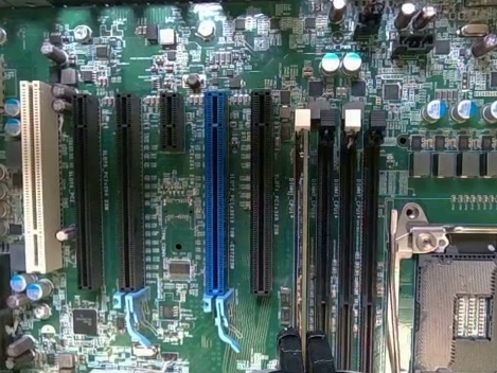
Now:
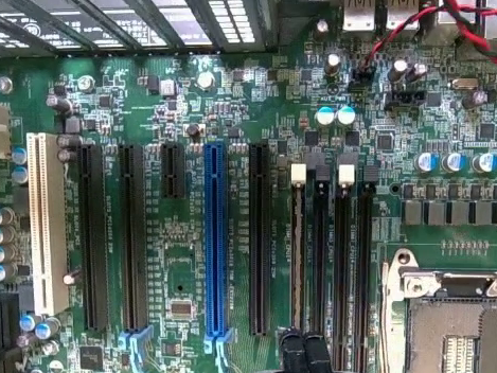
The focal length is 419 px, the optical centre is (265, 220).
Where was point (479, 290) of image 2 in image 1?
[491, 247]
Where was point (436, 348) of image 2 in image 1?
[446, 308]
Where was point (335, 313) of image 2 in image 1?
[340, 270]
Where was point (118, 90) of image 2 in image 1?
[115, 40]
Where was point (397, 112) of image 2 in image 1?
[405, 61]
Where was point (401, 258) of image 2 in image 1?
[409, 213]
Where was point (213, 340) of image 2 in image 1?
[213, 298]
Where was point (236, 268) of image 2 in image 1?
[237, 225]
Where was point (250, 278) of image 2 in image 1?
[252, 235]
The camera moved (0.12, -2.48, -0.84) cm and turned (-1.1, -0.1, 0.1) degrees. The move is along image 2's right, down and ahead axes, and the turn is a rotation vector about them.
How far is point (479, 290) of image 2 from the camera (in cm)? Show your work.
In image 1: (491, 247)
Lens distortion: small
With the camera's turn undone = (491, 247) rotated by (1.1, 0.1, -0.1) degrees = (492, 239)
Parallax in y = 239 - 290 = -51 px
Pixels from centre = 239 - 220 = 19 px
Depth = (focal length * move down - pixels from centre * move ahead) / parallax = (419 * (-2.48) - 19 * (-0.84)) / (-51) = (-1039.12 - (-15.96)) / (-51) = -1023.16 / (-51) = 20.1 cm
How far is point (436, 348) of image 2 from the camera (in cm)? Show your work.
In image 1: (446, 308)
Lens distortion: small
With the camera's turn undone = (446, 308) rotated by (1.1, 0.1, -0.1) degrees = (446, 299)
Parallax in y = 299 - 348 = -49 px
Pixels from centre = 299 - 220 = 79 px
Depth = (focal length * move down - pixels from centre * move ahead) / parallax = (419 * (-2.48) - 79 * (-0.84)) / (-49) = (-1039.12 - (-66.36)) / (-49) = -972.76 / (-49) = 19.9 cm
